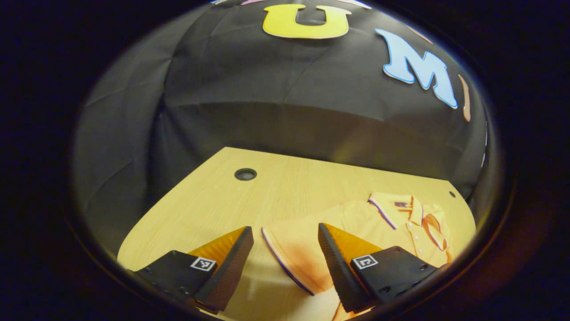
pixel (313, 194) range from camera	28.8 centimeters
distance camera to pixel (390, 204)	23.9 centimeters
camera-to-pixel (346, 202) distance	26.9 centimeters
